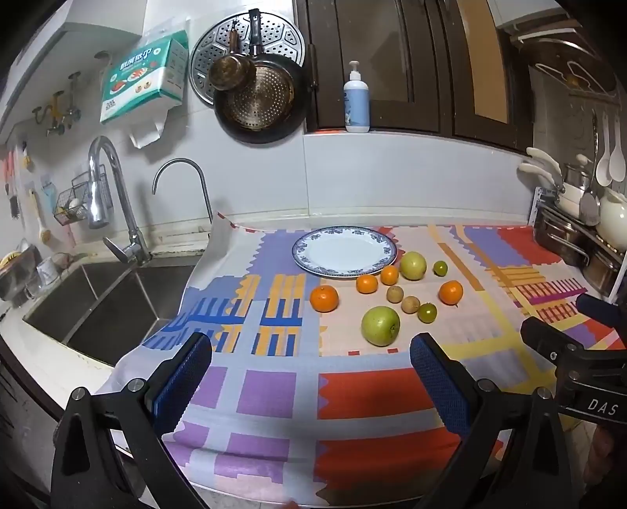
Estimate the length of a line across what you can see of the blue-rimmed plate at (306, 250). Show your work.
Real size ≈ 21.6 cm
Edges: (292, 252), (396, 252)
Apparent size = 396 − 292 = 104 px
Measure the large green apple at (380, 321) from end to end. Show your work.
Real size ≈ 5.1 cm
Edges: (380, 305), (380, 347)
Apparent size = 347 − 305 = 42 px
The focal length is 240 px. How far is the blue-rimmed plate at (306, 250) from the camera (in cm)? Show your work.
Depth = focal length × real size / apparent size = 240 × 21.6 / 104 = 49.8 cm
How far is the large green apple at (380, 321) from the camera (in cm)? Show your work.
Depth = focal length × real size / apparent size = 240 × 5.1 / 42 = 29.1 cm
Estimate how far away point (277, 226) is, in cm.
60.8
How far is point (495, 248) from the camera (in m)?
0.481
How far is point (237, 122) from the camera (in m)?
0.449
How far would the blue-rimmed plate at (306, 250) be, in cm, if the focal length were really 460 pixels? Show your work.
Depth = focal length × real size / apparent size = 460 × 21.6 / 104 = 95.5 cm
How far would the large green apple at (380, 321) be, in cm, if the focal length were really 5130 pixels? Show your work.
Depth = focal length × real size / apparent size = 5130 × 5.1 / 42 = 622.9 cm
